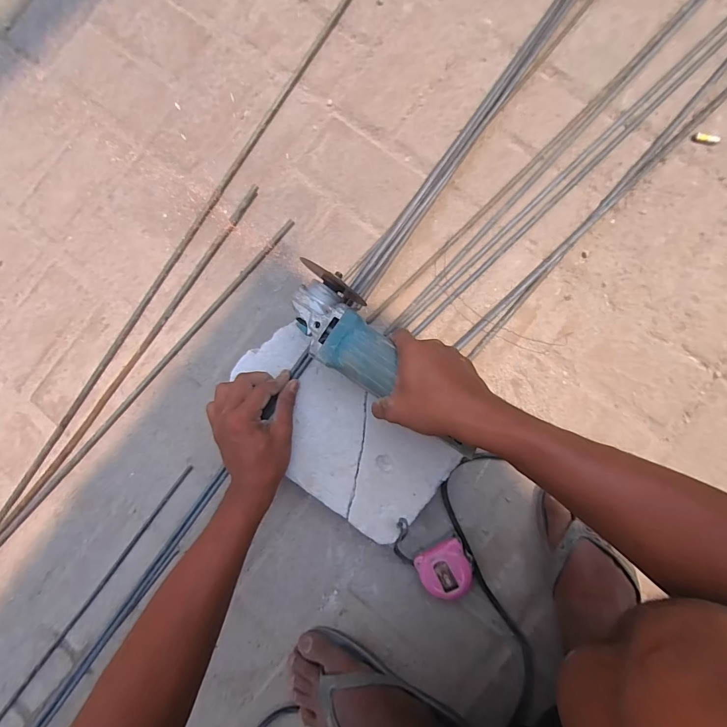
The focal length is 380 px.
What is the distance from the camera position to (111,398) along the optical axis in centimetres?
55.8

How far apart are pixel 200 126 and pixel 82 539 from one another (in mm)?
638

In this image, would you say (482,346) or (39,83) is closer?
(482,346)

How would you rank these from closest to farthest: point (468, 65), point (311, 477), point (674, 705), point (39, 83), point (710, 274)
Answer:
point (674, 705) < point (311, 477) < point (710, 274) < point (468, 65) < point (39, 83)

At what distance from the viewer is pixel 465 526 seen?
1.646 ft

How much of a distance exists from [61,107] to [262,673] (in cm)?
90.6

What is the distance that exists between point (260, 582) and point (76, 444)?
0.34 metres

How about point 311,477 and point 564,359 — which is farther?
point 564,359

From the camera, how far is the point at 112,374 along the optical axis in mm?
561

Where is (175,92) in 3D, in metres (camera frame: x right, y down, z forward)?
(-0.294, -0.423, 0.589)

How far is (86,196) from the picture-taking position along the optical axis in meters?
0.58

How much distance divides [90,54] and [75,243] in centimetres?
31.6

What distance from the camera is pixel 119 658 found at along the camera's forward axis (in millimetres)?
291

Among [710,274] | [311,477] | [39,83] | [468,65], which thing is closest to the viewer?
[311,477]

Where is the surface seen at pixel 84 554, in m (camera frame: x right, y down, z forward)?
(-0.409, 0.280, 0.553)

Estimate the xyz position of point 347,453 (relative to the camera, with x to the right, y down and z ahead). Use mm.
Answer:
(-20, 107, 449)

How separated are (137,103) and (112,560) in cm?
69.8

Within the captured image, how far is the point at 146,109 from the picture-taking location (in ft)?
1.95

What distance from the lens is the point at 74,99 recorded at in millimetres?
602

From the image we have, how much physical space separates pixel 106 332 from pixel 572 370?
67.1 centimetres

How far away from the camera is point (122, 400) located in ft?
1.82

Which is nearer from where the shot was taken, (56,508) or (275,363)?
(275,363)

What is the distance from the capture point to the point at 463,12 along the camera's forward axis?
555 millimetres
